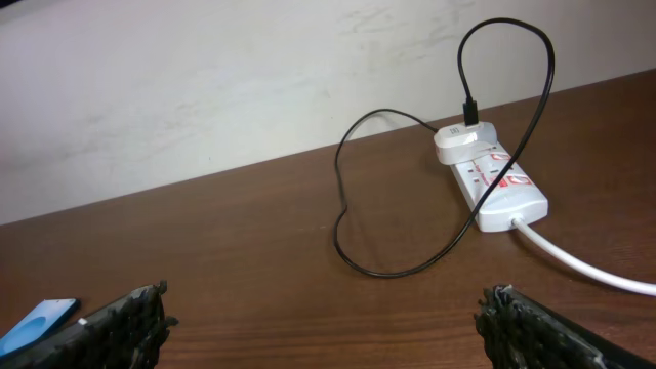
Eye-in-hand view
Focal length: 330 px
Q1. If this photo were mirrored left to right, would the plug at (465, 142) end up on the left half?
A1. yes

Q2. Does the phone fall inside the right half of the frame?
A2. no

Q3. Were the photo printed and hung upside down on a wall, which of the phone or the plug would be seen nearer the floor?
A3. the plug

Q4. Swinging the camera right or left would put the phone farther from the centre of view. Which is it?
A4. right

